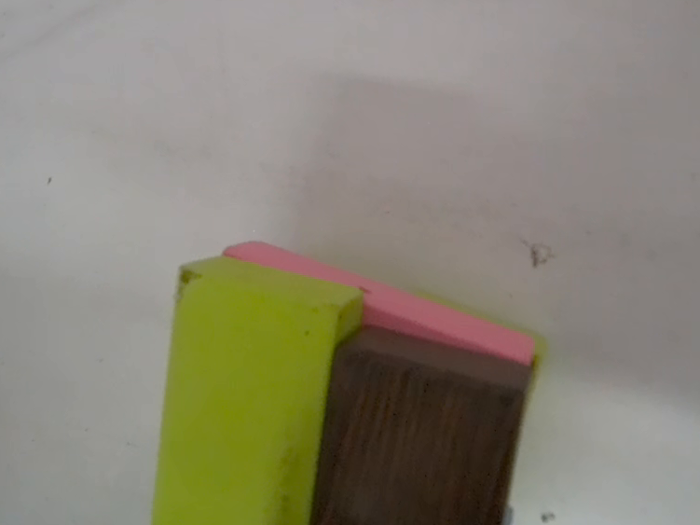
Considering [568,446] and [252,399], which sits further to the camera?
[568,446]

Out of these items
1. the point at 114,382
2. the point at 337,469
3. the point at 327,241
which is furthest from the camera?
the point at 114,382

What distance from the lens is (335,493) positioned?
0.334ft

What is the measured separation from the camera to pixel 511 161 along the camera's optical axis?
129 mm

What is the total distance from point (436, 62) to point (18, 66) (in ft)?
0.383

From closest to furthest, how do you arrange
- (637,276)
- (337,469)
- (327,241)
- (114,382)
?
1. (337,469)
2. (637,276)
3. (327,241)
4. (114,382)

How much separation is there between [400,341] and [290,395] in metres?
0.020

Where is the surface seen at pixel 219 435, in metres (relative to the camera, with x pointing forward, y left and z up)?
(0.108, 0.022, -0.027)

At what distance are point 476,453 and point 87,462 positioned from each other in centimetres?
12.8

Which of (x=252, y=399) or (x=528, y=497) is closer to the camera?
(x=252, y=399)

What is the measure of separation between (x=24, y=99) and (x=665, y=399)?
0.566ft

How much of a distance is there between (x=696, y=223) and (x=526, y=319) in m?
0.038

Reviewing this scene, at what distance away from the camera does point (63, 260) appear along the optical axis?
0.569 feet

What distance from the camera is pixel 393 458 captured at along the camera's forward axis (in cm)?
9.7

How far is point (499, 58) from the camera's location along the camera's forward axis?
12.8 centimetres

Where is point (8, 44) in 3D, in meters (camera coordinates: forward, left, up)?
(0.172, 0.093, 0.056)

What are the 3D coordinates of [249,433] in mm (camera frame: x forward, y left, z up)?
(106, 17, -26)

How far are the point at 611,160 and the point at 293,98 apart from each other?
7.1 centimetres

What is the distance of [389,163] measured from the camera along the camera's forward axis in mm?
139

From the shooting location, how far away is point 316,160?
0.144 m

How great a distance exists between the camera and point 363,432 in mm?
99

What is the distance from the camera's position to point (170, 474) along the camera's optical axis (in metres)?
0.113
